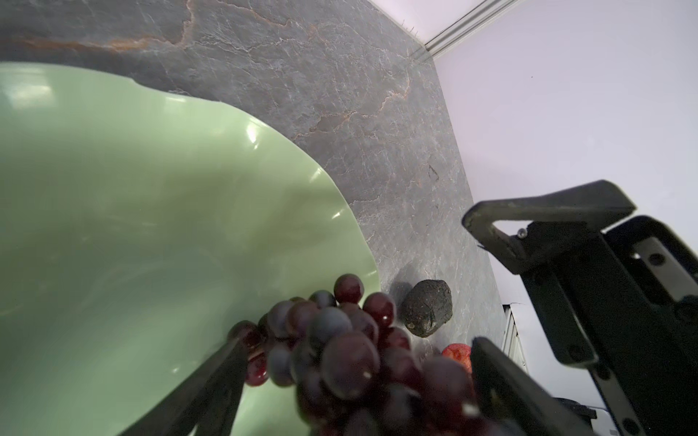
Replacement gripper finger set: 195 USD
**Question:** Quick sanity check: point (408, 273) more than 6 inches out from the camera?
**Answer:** Yes

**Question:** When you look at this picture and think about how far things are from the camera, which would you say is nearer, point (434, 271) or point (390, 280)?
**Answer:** Point (390, 280)

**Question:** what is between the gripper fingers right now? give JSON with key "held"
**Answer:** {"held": "bunch of grapes"}

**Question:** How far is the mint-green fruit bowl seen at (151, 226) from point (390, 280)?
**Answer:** 9 inches

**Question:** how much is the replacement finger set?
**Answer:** 195 USD

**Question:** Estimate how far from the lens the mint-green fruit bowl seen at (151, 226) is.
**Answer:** 5 inches

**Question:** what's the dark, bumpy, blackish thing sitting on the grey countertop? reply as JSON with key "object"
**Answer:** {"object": "avocado"}

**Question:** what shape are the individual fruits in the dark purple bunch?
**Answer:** round to slightly oval

